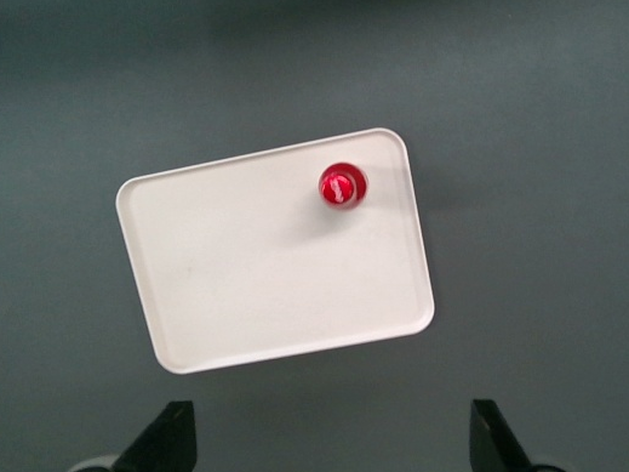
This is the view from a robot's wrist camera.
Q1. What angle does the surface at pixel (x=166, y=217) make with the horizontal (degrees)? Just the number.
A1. 0

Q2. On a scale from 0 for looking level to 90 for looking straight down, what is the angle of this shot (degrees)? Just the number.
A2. 81

